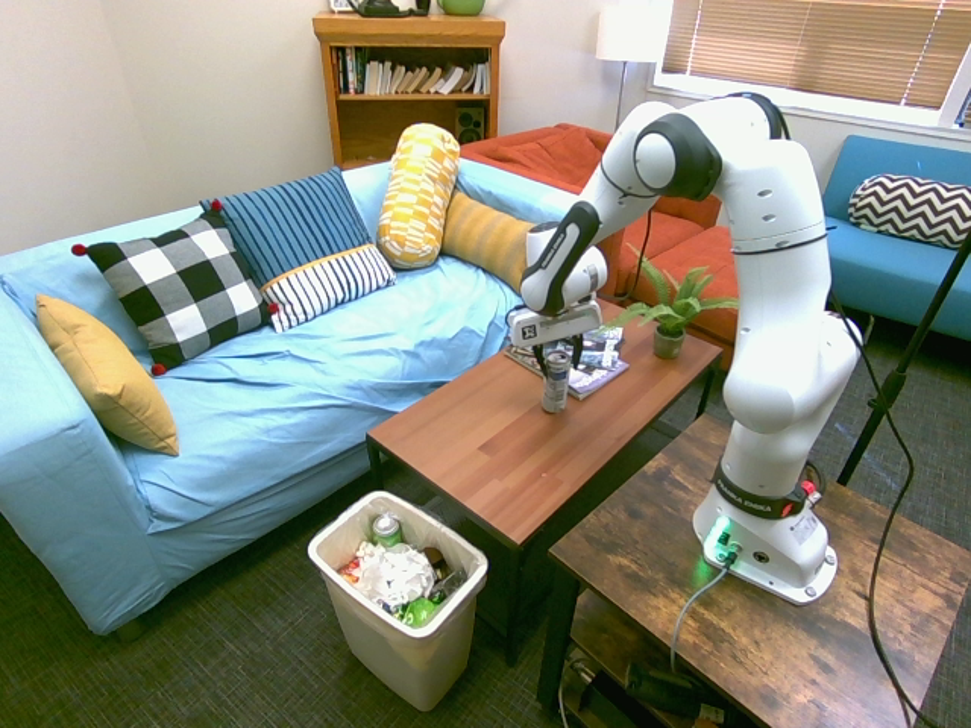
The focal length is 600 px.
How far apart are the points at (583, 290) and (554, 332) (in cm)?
19.2
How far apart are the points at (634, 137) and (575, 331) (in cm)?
50.8
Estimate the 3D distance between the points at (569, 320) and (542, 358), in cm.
10.6
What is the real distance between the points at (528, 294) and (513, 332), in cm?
18.4
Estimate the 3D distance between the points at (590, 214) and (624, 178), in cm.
7.7
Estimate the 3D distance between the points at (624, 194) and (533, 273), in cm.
22.6
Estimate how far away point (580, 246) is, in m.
0.982
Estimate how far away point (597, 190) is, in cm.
94.6
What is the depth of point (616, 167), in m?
0.899
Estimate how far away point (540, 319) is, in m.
1.267
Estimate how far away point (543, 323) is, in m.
1.276
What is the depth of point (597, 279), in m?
1.126
